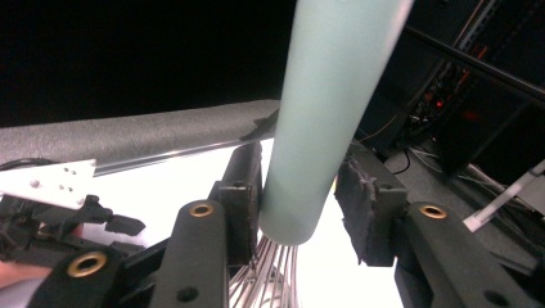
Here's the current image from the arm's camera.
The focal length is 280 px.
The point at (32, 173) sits 0.2 m from the camera.
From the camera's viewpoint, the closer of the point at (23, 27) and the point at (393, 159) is the point at (23, 27).
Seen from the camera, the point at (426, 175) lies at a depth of 1.8 m.
